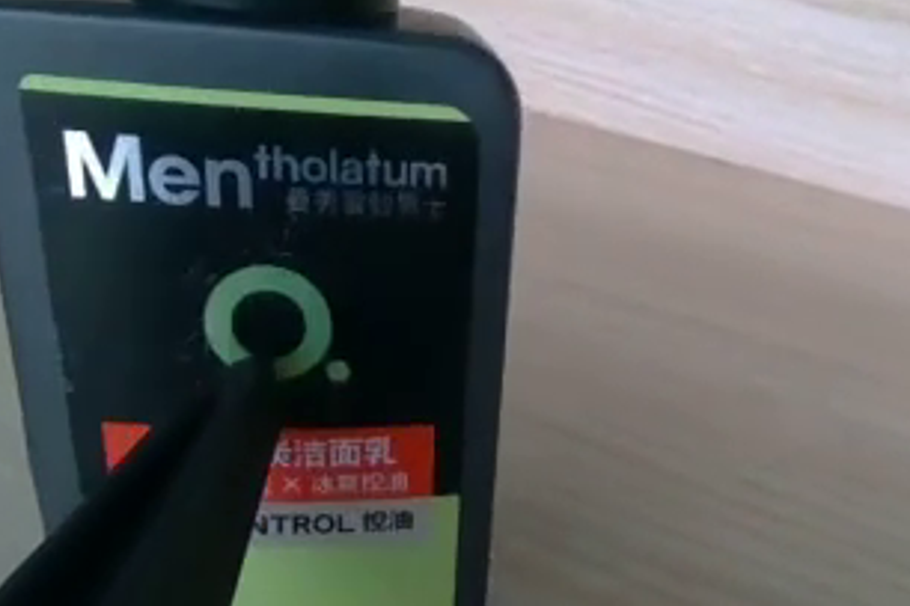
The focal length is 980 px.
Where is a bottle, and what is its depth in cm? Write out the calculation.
Pixel: (248, 126)
Endpoints: (9, 329), (509, 254)
Span in pixels = √((509 - 9)² + (329 - 254)²) = 506 px
Real span ≈ 6.5 cm
Depth = focal length × real span / span in pixels = 980 × 6.5 / 506 = 12.6 cm
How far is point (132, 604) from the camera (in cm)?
8.4
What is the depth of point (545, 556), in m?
0.206
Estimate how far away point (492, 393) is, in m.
0.145
